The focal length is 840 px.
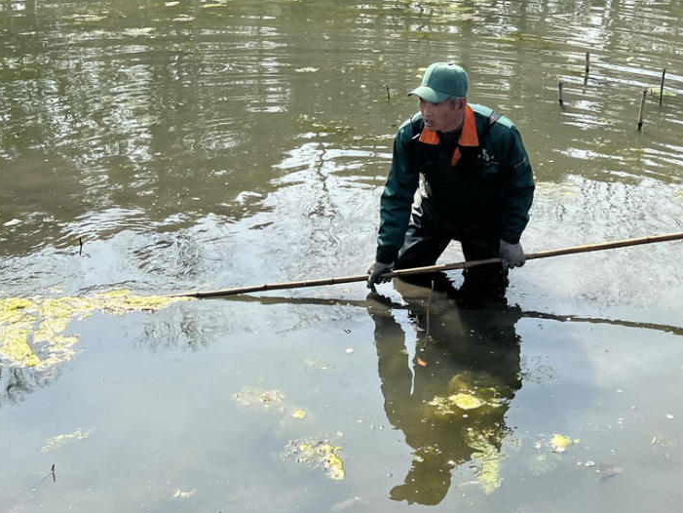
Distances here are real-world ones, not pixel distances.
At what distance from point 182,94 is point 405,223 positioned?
15.0 feet

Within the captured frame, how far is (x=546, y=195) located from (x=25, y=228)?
3.98 meters

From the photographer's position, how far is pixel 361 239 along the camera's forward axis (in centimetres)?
609

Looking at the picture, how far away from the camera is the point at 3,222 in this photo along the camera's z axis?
245 inches

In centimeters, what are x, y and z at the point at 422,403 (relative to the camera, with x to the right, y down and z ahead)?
(43, 78, 443)

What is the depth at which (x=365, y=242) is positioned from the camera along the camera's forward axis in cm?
605

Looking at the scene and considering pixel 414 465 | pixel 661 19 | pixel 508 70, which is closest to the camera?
pixel 414 465

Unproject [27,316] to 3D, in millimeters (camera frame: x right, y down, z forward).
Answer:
(-1872, 358, 5093)

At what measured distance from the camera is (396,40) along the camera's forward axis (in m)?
10.6

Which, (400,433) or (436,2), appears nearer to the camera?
(400,433)

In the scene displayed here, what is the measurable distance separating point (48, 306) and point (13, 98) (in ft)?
13.7

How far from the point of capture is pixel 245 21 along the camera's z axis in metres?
11.4

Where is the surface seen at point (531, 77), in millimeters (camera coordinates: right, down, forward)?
(2145, -2019, 9415)

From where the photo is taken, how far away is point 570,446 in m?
4.01

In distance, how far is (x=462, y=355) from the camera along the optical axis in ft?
15.9

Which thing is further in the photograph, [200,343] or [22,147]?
[22,147]

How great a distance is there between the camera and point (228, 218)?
6373 mm

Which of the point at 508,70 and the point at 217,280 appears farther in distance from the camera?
the point at 508,70

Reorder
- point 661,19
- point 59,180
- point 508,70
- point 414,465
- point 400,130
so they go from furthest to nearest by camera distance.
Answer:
point 661,19, point 508,70, point 59,180, point 400,130, point 414,465

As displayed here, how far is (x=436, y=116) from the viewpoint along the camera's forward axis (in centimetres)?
463

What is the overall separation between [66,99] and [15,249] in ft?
10.3

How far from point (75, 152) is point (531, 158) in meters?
4.00

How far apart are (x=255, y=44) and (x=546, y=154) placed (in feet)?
14.5
